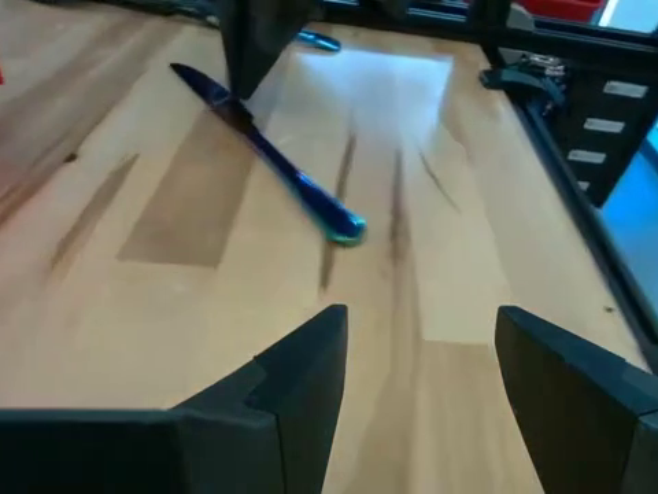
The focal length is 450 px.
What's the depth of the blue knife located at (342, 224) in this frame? approximately 220 mm
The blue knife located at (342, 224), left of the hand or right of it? left
